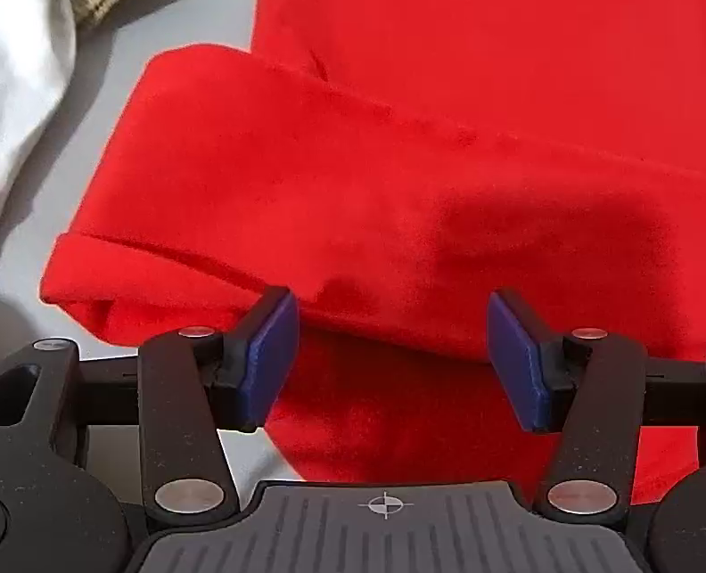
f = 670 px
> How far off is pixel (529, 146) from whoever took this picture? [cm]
That's 29.8 cm.
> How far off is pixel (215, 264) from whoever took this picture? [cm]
That's 21.9 cm.
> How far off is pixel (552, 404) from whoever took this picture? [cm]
That's 10.3 cm.
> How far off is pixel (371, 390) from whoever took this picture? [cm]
That's 23.3 cm.
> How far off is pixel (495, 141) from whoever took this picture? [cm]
That's 29.4 cm.
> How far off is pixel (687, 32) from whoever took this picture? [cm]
That's 41.1 cm.
